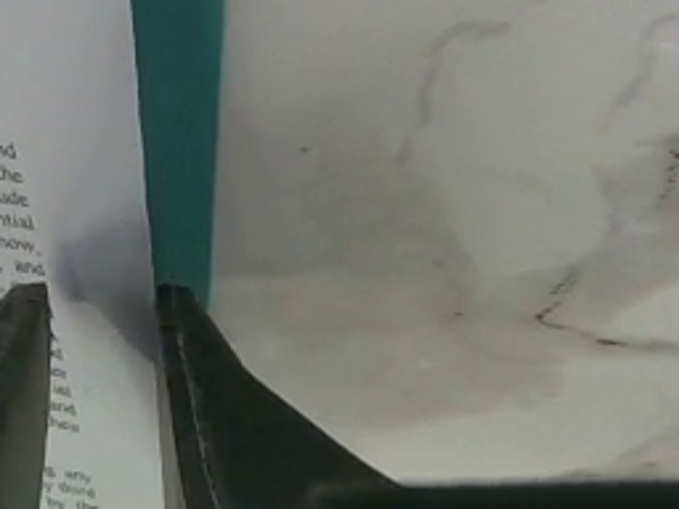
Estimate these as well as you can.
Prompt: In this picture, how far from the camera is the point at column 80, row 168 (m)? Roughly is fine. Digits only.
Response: 0.15

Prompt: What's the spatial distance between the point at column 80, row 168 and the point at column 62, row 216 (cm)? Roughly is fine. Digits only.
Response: 1

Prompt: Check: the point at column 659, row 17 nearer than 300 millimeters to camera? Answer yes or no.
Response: yes

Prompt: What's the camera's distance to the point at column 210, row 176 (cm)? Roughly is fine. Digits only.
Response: 15

